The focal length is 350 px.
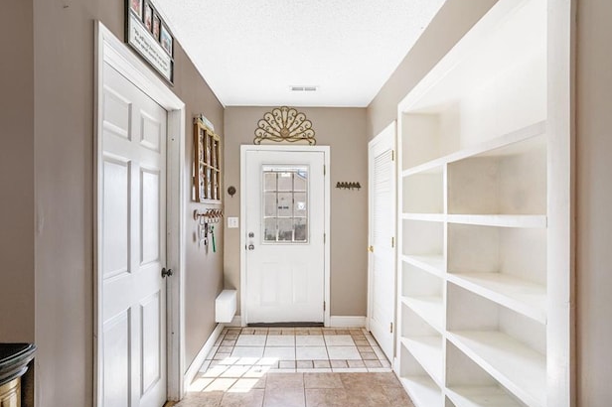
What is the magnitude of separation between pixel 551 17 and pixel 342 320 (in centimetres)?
332

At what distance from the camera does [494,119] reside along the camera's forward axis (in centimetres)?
199

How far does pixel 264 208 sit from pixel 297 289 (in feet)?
3.09

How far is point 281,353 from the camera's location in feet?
10.1

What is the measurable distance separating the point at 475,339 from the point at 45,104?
1989mm

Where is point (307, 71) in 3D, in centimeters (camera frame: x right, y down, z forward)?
(1, -106, 285)

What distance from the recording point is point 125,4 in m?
1.55

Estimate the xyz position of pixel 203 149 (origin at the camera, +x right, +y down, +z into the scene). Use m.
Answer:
(-0.84, -0.44, 2.88)

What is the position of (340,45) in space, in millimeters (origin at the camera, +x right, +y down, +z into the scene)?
(231, -1070, 2390)

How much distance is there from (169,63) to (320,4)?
941mm

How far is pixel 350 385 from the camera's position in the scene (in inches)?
100

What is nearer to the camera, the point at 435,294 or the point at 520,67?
the point at 520,67

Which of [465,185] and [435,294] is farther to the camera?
[435,294]

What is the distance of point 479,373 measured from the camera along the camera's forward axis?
1847 millimetres

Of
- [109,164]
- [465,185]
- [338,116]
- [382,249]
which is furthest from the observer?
[338,116]

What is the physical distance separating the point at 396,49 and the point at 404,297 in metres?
1.74

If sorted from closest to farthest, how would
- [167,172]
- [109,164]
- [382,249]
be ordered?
[109,164] < [167,172] < [382,249]

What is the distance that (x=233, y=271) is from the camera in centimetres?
381

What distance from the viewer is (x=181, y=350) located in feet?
7.64

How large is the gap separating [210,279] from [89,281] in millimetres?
1951

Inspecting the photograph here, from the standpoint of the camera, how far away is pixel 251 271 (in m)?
3.81

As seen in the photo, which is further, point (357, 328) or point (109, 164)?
point (357, 328)

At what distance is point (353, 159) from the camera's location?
3.86 metres
